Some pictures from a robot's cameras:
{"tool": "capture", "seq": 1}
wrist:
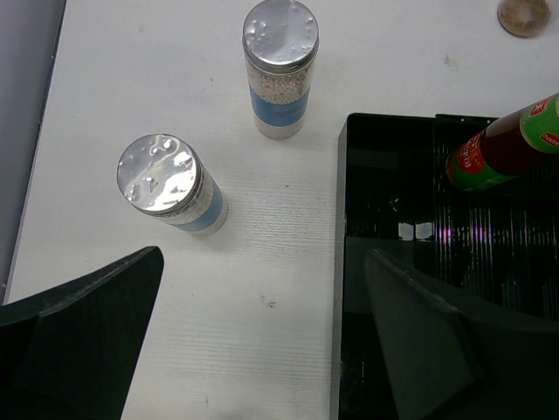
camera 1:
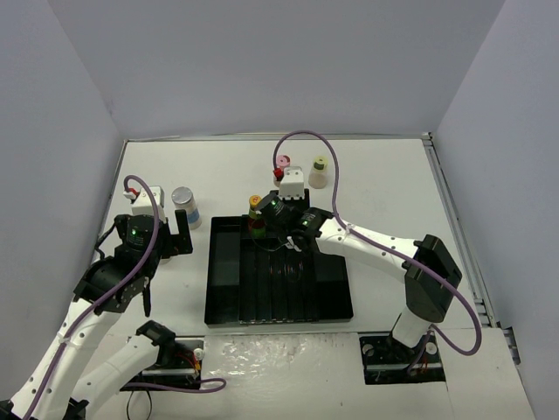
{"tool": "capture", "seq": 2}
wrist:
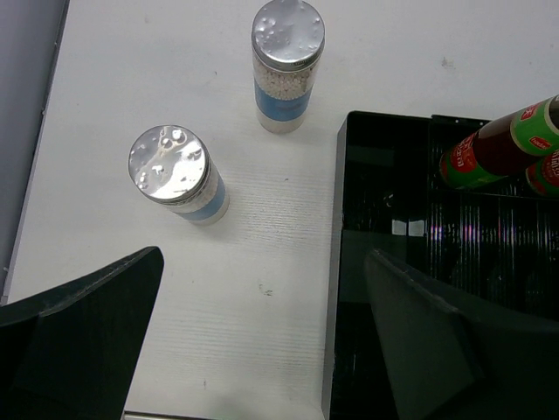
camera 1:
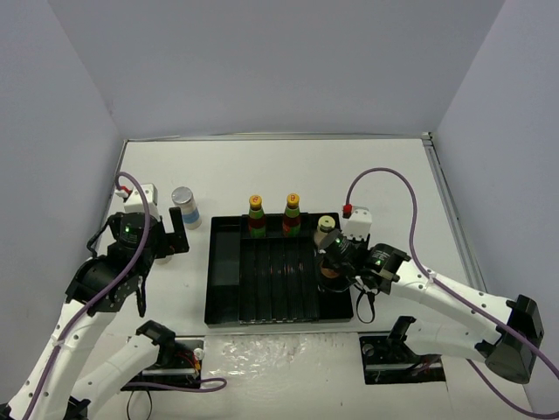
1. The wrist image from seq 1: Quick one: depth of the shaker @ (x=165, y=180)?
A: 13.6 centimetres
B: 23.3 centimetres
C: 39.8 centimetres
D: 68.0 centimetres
B
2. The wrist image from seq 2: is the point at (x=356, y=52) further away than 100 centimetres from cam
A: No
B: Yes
A
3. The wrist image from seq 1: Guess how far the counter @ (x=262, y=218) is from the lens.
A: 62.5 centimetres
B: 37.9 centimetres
B
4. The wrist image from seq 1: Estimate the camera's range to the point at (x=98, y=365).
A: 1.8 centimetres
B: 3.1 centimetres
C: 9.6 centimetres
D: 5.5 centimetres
C
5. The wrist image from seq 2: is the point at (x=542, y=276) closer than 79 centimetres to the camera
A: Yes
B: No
A
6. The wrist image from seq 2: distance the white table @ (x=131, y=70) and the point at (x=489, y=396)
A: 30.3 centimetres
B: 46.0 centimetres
B
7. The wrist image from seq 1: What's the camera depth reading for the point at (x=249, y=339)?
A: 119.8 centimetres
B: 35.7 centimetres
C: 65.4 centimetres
B
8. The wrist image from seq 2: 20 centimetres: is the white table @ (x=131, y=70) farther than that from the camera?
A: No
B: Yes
B
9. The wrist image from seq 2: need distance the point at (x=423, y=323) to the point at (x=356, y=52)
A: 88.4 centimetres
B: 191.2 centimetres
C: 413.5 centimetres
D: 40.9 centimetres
D
